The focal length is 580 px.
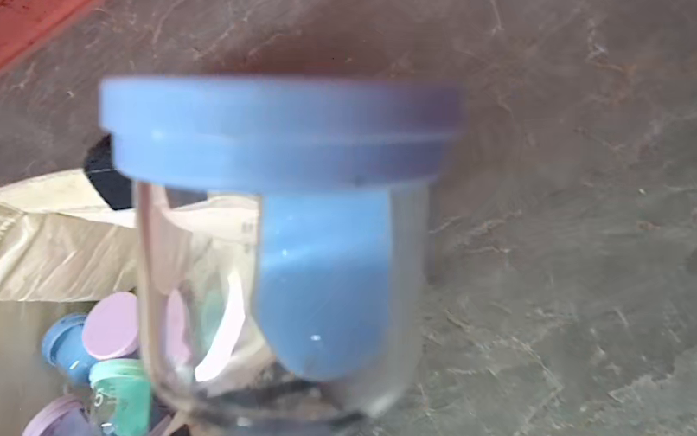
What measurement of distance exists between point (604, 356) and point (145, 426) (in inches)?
10.20

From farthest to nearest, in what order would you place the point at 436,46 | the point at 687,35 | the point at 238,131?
the point at 436,46 > the point at 687,35 > the point at 238,131

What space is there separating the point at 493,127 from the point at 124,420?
11.15 inches

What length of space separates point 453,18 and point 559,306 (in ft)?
0.62

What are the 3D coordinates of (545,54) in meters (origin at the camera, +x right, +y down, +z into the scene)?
(0.115, -0.092, 0.369)

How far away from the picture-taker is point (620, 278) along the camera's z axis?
32.3 cm

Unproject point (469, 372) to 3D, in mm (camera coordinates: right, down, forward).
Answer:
(65, 81, 347)

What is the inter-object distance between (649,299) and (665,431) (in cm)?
5.7

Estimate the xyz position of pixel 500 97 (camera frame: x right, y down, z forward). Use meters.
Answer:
(0.091, -0.070, 0.376)

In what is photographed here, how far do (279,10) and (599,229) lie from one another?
0.983 feet

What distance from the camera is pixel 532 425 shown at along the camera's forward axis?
32.6 centimetres

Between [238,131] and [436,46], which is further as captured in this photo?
[436,46]

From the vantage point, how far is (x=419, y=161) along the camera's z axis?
67 mm

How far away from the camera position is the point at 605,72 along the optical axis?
1.147ft

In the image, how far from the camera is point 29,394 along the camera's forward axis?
36.4cm

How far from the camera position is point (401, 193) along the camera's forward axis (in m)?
0.07

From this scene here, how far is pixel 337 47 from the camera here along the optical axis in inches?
17.67

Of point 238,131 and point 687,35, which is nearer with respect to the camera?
point 238,131

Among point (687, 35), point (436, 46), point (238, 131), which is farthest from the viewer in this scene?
point (436, 46)

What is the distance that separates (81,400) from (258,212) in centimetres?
39.1

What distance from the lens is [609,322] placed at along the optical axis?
0.32m

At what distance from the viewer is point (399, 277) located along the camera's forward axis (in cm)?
7.3
